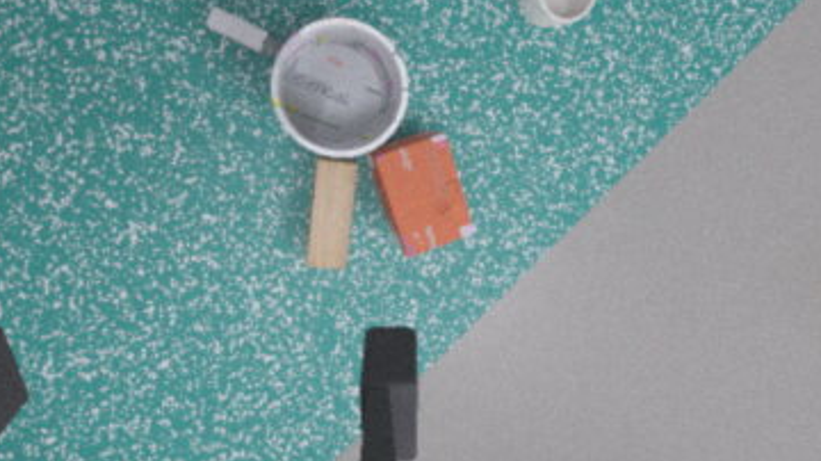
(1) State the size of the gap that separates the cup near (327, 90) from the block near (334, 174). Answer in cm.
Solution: About 0.8 cm.
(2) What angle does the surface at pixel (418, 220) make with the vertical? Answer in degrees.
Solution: About 90°.
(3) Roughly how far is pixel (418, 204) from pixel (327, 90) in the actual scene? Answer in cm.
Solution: About 11.7 cm.
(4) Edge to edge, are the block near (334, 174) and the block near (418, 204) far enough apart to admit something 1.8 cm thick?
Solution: No.
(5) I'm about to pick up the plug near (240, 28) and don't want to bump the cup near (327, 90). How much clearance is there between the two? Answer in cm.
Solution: About 0.5 cm.
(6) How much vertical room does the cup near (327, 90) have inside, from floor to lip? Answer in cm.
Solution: About 9.3 cm.
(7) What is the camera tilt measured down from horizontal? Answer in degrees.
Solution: About 74°.
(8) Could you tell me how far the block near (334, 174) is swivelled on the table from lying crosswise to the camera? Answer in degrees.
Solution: About 83°.
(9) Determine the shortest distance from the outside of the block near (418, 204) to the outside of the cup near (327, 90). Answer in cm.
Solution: About 1.0 cm.
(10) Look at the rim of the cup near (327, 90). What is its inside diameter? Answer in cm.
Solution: About 7.7 cm.
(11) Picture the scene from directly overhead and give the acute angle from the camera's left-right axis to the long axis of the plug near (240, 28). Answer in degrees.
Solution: About 25°.
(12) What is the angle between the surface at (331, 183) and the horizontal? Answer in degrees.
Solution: About 0°.
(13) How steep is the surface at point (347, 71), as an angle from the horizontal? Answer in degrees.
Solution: About 0°.
